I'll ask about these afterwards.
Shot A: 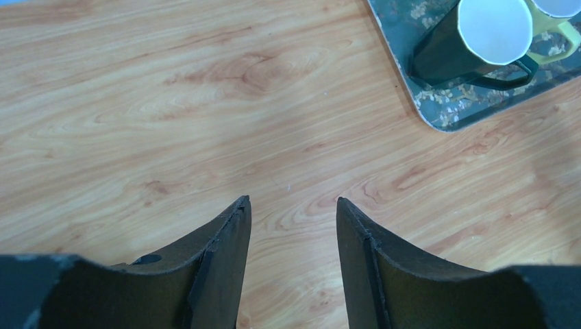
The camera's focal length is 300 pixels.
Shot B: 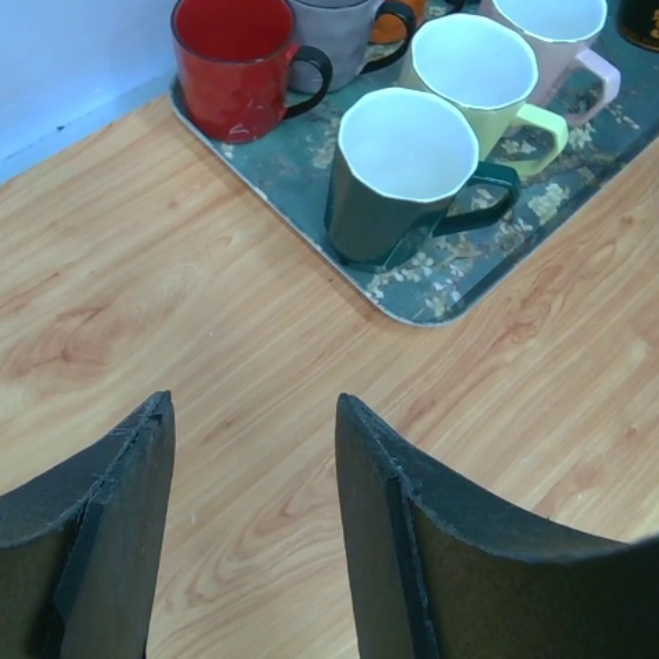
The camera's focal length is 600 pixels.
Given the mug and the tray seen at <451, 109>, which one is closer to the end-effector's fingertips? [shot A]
the mug
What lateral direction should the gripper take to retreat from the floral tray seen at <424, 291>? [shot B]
left
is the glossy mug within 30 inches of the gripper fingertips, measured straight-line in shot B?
yes
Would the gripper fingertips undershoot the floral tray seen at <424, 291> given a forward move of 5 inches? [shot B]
yes
